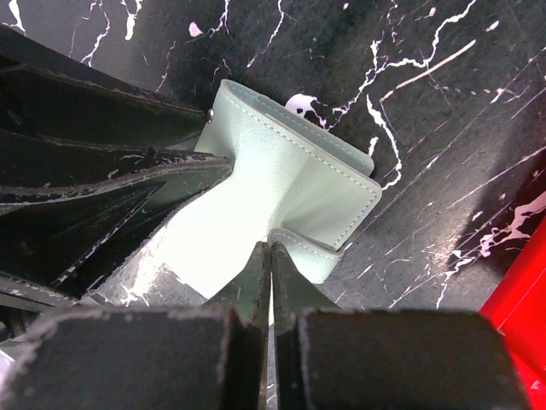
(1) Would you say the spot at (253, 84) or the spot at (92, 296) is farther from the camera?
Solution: the spot at (92, 296)
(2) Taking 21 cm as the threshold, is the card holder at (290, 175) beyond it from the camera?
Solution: no
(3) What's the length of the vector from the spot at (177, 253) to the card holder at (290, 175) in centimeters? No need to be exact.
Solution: 8 cm
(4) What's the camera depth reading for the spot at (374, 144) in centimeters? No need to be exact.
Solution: 14 cm
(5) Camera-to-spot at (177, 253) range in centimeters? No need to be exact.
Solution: 18 cm
